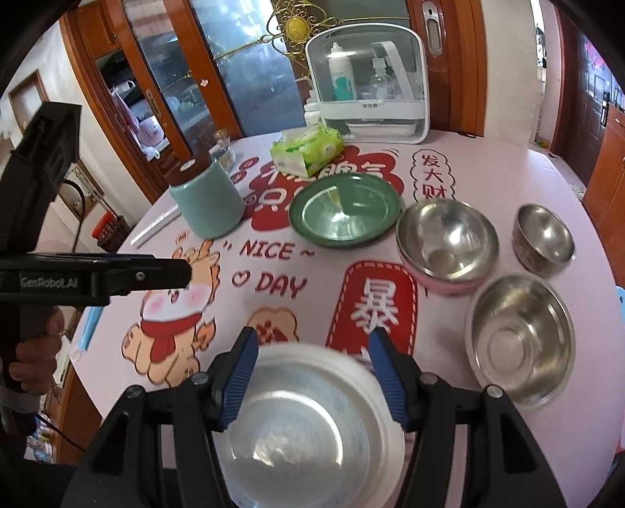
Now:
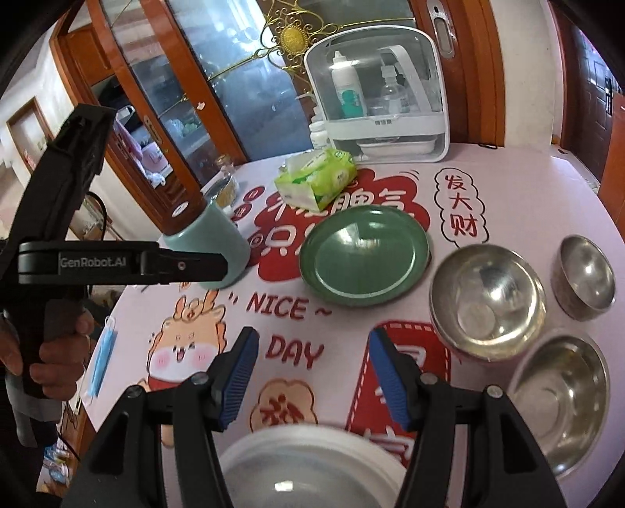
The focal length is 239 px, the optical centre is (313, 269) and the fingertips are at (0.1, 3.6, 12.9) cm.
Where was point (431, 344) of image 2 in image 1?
[400, 280]
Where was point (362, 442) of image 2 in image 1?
[341, 359]
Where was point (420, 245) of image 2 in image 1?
[393, 203]
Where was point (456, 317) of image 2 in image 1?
[420, 253]
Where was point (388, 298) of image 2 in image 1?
[363, 241]
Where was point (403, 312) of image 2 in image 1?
[375, 252]
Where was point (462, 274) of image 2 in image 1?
[425, 220]
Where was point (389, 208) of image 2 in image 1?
[369, 175]
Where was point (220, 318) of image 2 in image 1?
[214, 262]
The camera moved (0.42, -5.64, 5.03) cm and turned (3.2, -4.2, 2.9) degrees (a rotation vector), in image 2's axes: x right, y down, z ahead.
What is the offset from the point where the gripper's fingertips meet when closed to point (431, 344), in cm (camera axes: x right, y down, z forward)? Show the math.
Same point in image 1: (400, 280)
Lens distortion: too large to triangulate
Estimated depth ~ 22.2 cm
Right of the camera ~ 12.6 cm
Down from the camera ~ 7.9 cm
From the fingertips = (right, down, depth) - fingertips = (12.6, 7.9, 22.2) - (0.1, 3.6, 12.9) = (12.5, 4.3, 9.3) cm
Would the fingertips close on that exact spot? no
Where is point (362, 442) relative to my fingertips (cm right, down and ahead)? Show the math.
Same point in image 1: (341, 359)
Lens distortion: too large to triangulate
Estimated depth ~ 16.8 cm
Right of the camera ~ 4.4 cm
Down from the camera ~ 15.4 cm
From the fingertips = (right, down, depth) - fingertips = (4.4, 15.4, 16.8) - (0.1, 3.6, 12.9) = (4.3, 11.8, 3.9) cm
Would the fingertips close on that exact spot? no
